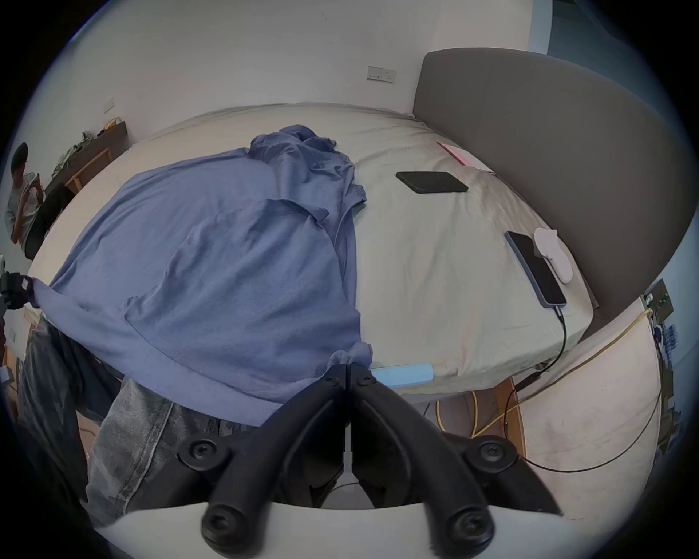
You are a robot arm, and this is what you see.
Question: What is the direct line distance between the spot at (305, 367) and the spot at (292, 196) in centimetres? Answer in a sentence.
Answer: I get 22.2 cm.

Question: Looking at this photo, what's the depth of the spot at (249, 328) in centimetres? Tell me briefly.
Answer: Depth: 15.5 cm.

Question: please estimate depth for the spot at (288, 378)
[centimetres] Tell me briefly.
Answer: Somewhere near 14.2 cm.

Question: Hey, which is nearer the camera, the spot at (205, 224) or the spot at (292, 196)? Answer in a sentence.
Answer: The spot at (205, 224) sits closer.

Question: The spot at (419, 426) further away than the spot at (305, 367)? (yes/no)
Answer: no

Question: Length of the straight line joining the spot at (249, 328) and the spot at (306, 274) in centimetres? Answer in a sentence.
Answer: They're about 7.2 cm apart.

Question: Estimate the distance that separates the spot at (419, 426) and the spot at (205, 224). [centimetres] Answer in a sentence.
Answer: I get 28.6 cm.

